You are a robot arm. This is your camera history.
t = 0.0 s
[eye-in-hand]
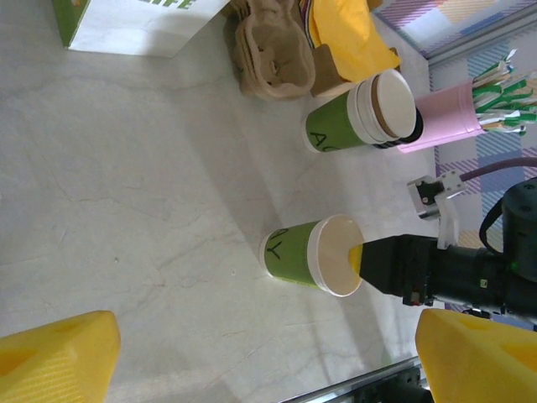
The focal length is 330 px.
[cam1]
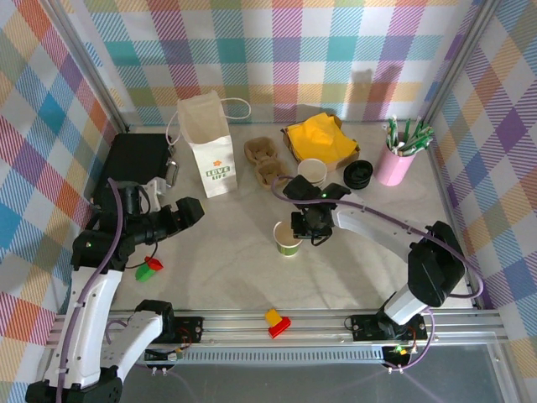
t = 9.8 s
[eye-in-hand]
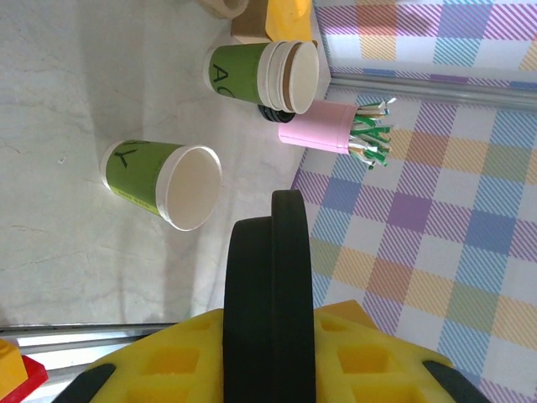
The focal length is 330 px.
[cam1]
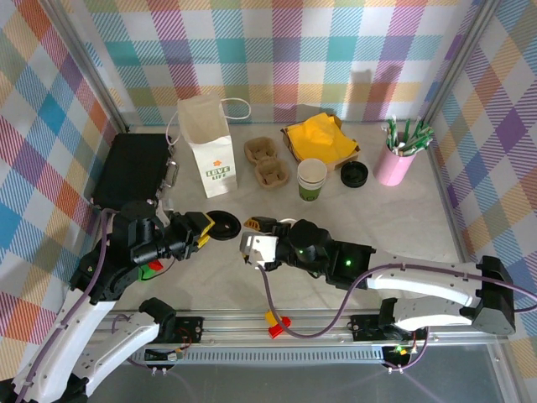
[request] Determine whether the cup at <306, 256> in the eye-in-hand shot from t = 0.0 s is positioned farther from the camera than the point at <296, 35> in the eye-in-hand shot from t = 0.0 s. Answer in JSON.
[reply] {"value": false}
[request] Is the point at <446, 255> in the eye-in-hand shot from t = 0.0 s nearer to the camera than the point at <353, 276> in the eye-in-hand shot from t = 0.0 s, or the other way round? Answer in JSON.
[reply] {"value": "point at <446, 255> in the eye-in-hand shot from t = 0.0 s"}
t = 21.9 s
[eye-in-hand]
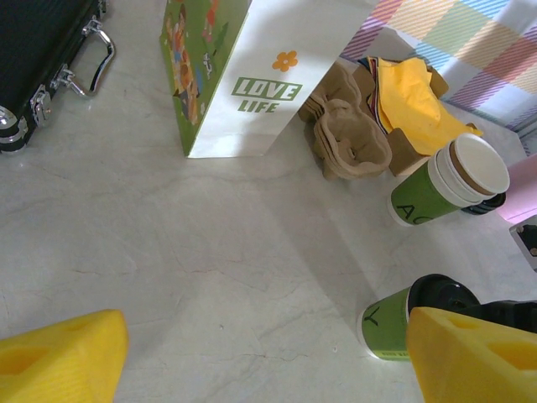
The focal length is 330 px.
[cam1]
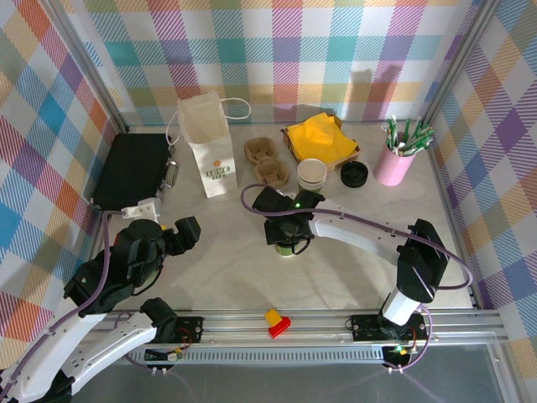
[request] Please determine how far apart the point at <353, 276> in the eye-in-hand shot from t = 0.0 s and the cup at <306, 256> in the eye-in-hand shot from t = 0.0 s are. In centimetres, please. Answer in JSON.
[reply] {"value_cm": 6.7}
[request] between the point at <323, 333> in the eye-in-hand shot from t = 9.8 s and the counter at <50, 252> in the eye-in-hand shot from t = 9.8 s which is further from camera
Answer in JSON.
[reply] {"value": "counter at <50, 252> in the eye-in-hand shot from t = 9.8 s"}
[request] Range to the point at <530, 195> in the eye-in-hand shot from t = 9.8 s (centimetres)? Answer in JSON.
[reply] {"value_cm": 74.5}
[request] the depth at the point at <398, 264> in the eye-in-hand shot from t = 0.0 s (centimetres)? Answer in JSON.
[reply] {"value_cm": 32.8}
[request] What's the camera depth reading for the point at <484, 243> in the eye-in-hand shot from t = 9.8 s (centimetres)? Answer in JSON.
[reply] {"value_cm": 74.8}
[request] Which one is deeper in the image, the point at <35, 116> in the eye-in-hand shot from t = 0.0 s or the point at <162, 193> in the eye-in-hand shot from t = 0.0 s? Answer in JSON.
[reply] {"value": "point at <162, 193> in the eye-in-hand shot from t = 0.0 s"}
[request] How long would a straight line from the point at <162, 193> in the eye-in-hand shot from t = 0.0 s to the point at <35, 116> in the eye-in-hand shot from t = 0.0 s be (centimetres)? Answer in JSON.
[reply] {"value_cm": 13.0}
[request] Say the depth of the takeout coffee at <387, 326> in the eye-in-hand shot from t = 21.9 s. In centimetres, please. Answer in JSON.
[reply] {"value_cm": 35.2}
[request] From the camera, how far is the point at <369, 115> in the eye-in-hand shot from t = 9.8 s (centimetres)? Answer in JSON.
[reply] {"value_cm": 63.6}
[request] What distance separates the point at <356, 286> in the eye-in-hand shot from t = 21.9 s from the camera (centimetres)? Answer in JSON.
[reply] {"value_cm": 42.6}
